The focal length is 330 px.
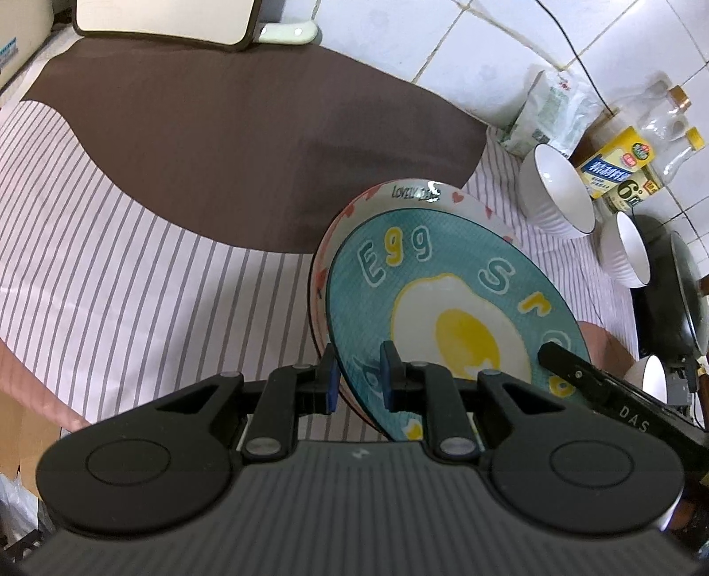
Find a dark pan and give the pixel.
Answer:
[683, 301]

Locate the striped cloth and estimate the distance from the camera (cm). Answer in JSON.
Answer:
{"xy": [133, 248], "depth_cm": 19.5}

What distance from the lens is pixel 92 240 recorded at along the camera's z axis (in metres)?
0.183

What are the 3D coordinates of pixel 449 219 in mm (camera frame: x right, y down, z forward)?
(70, -41, 244)

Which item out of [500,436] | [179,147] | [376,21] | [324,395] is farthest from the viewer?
[376,21]

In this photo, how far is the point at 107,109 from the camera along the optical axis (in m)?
0.216

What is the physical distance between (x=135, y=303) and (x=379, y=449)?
19.7 centimetres

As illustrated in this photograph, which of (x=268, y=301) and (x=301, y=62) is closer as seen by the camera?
(x=268, y=301)

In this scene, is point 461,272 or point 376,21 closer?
point 461,272

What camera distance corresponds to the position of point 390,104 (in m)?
0.340

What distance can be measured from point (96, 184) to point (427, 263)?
10.59 inches

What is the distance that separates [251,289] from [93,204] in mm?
149

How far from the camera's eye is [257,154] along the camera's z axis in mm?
256

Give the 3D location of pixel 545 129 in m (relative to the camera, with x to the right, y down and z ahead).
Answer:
(0.245, -0.187, 0.350)

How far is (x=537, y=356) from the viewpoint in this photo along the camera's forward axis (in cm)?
21.2

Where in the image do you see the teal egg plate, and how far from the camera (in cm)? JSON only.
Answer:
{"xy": [448, 319], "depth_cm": 21.7}

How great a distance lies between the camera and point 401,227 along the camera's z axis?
0.734 ft

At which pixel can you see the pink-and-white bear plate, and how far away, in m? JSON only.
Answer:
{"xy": [414, 195], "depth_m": 0.242}

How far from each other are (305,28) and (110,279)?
32.8cm

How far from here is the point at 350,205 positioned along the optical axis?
208 millimetres

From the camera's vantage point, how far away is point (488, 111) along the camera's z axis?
0.402m
